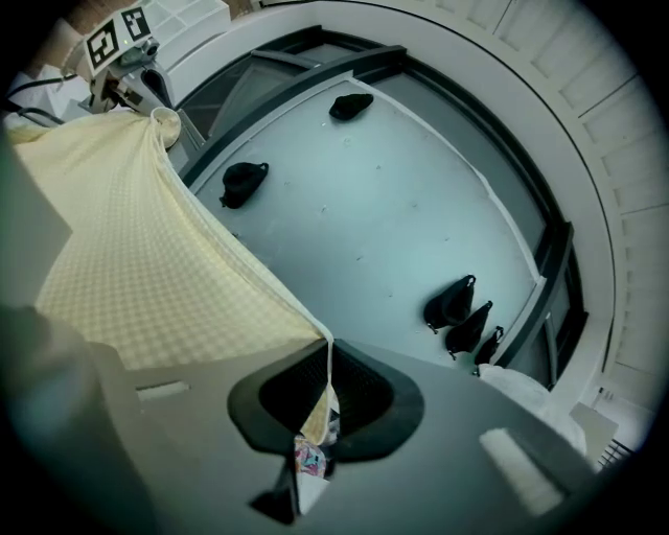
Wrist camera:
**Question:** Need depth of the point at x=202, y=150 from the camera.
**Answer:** 20.6 inches

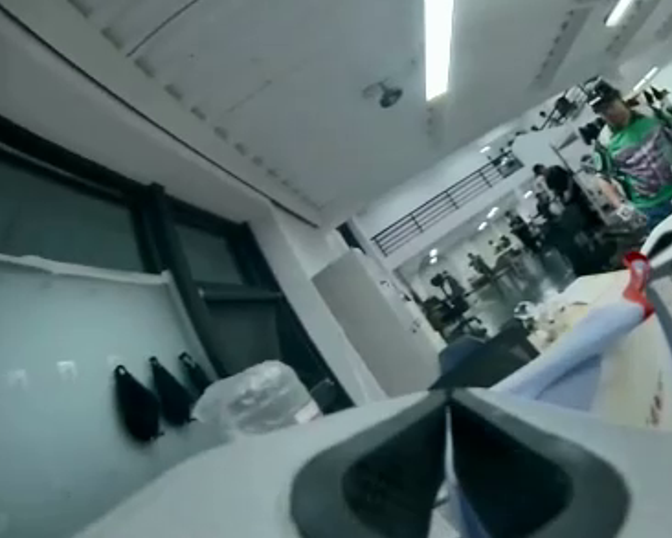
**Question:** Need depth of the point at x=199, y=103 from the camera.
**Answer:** 64.6 inches

